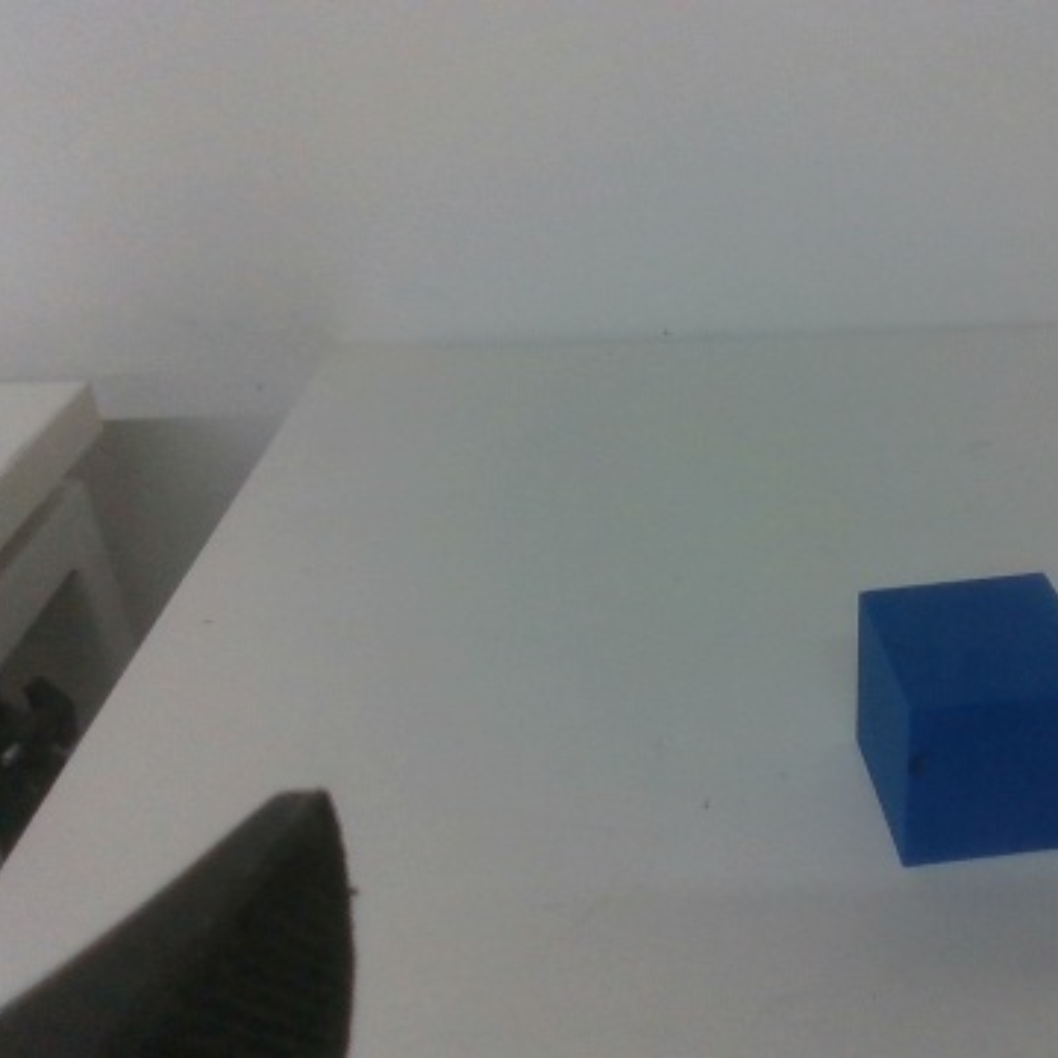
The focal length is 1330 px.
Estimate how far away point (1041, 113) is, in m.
0.586
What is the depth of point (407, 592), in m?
0.460
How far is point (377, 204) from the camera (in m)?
0.617
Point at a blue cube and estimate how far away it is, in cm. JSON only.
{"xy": [988, 686], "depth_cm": 31.0}
